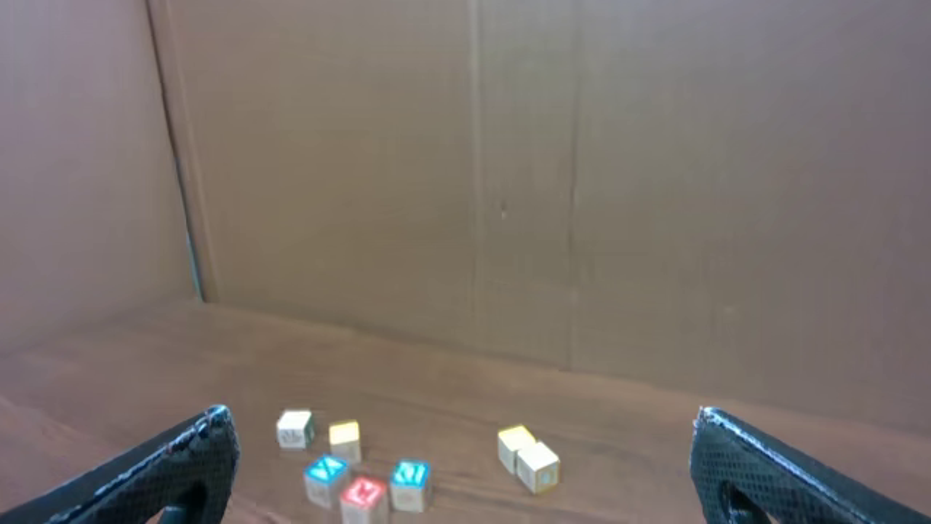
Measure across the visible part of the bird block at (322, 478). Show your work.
Real size: about 4.0 cm
Edge pixels: (305, 470), (342, 488)
Apparent size = sqrt((342 - 305)^2 + (488 - 470)^2) = 41 px
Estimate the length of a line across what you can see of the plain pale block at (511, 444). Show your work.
Real size: about 4.0 cm
Edge pixels: (502, 460), (523, 427)
Apparent size = sqrt((523 - 502)^2 + (460 - 427)^2) = 39 px
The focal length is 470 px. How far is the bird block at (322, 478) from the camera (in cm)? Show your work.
Distance from the camera = focal length * real size / apparent size = 470 * 4.0 / 41 = 45.9 cm
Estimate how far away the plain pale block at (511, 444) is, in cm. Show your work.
Distance from the camera = focal length * real size / apparent size = 470 * 4.0 / 39 = 48.2 cm
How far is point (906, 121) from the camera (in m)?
0.464
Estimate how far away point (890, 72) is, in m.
0.460
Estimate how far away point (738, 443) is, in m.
0.080
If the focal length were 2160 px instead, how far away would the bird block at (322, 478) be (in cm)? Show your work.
Distance from the camera = focal length * real size / apparent size = 2160 * 4.0 / 41 = 210.7 cm
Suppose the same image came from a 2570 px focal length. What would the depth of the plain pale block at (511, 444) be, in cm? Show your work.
Distance from the camera = focal length * real size / apparent size = 2570 * 4.0 / 39 = 263.6 cm
